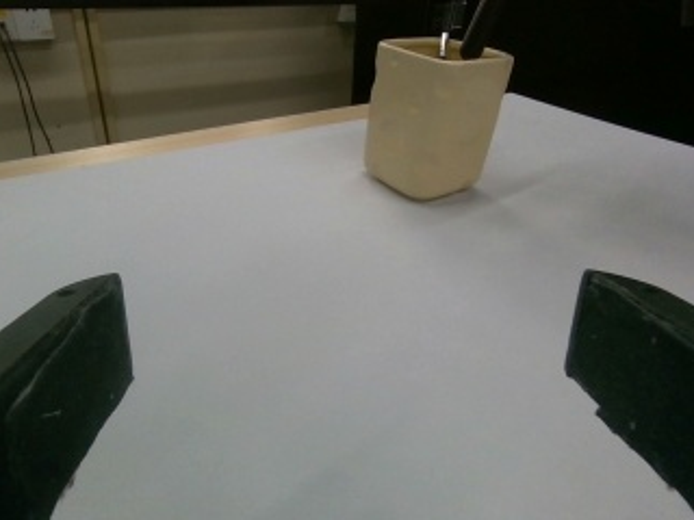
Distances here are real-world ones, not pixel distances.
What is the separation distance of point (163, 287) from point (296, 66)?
1665mm

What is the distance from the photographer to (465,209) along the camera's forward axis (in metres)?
0.39

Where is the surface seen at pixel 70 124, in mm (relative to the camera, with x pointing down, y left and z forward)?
(-397, 808, 1298)

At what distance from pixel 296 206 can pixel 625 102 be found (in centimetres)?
87.1

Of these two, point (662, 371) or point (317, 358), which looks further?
point (317, 358)

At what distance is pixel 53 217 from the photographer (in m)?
0.31

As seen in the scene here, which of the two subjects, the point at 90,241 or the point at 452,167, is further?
the point at 452,167

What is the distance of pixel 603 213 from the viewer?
406mm

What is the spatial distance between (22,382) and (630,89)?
111.2 centimetres

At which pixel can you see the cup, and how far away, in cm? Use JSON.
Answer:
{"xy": [432, 102], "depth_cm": 33.8}

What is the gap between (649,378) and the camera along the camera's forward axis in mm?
78

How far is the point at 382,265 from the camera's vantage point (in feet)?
1.01

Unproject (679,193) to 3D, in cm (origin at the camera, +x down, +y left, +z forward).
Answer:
(-6.0, -30.0, 45.5)

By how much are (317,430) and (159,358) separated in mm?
85

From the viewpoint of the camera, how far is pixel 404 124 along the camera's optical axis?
35.8cm

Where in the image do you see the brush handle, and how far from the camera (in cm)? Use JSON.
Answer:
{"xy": [480, 29], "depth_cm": 35.2}

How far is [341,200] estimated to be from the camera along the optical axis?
37.8 centimetres

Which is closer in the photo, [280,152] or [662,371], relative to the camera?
[662,371]

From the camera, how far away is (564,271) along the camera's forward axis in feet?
1.07
